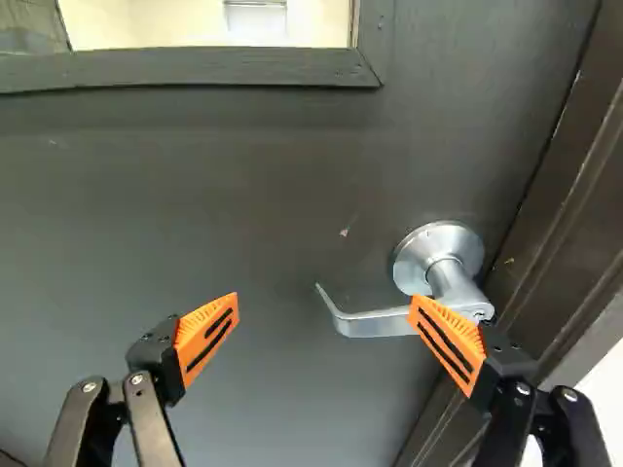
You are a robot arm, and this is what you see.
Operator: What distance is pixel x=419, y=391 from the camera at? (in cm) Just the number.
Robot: 35.3
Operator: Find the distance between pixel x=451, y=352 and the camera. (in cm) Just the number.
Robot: 12.9
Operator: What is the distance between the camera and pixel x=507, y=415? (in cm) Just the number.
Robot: 8.7
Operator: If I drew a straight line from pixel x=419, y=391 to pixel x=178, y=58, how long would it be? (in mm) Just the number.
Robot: 465
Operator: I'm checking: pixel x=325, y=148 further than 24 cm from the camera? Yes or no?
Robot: No
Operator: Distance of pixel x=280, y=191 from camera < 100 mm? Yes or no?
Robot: No
